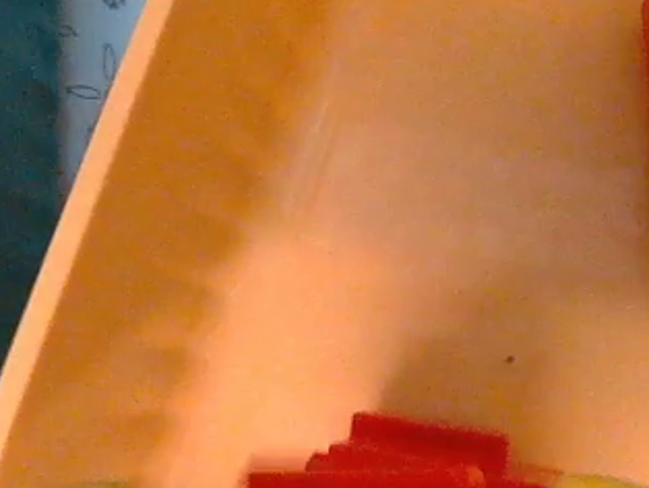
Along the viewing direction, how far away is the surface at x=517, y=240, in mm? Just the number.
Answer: 189
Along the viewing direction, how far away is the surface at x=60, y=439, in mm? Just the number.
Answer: 153
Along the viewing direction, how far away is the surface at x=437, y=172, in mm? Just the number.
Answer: 195
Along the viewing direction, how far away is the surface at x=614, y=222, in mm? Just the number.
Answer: 184
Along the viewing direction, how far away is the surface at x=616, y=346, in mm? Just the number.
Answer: 181
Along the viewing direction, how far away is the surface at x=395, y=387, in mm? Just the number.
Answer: 189
